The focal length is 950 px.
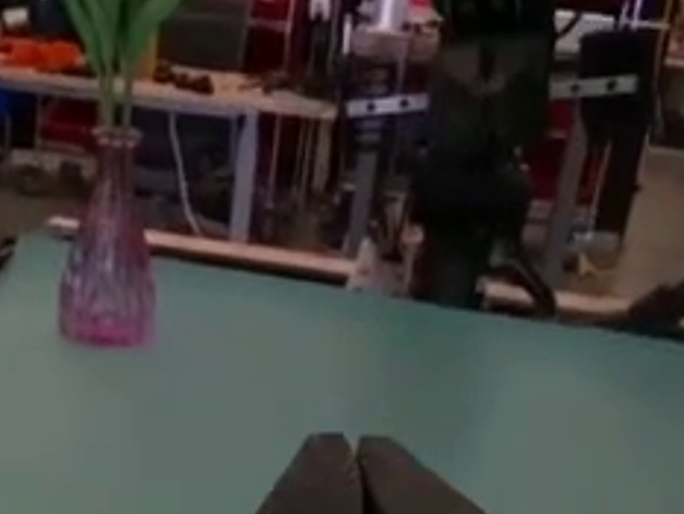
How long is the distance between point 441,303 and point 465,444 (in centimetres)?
22.0

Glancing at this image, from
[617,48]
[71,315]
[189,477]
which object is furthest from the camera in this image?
[71,315]

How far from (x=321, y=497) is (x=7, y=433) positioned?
466 millimetres

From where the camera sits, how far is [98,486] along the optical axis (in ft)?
1.539

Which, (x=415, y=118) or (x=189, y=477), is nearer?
(x=189, y=477)

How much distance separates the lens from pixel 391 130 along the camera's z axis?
62.0 cm

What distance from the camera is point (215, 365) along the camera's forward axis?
63.9cm

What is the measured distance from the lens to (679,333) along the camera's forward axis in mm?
787

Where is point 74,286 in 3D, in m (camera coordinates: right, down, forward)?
(-0.187, 0.021, 0.651)

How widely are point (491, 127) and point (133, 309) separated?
10.88 inches

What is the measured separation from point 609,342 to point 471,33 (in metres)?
0.309

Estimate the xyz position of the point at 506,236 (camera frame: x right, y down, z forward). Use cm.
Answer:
(12.9, -1.5, 76.8)

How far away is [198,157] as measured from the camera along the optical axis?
3.668 m

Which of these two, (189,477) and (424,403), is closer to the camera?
(189,477)

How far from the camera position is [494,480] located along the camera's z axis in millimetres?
530

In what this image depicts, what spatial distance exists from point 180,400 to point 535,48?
29.7 cm

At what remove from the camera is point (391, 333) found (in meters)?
0.737

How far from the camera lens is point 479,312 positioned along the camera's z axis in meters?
0.797

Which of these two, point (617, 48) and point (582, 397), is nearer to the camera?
point (617, 48)

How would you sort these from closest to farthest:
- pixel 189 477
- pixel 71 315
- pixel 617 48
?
1. pixel 189 477
2. pixel 617 48
3. pixel 71 315

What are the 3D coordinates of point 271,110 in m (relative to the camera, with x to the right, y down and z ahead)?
(-0.217, -0.434, 2.876)

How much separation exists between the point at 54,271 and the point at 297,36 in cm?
322.5

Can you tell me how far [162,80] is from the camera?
303.1 centimetres
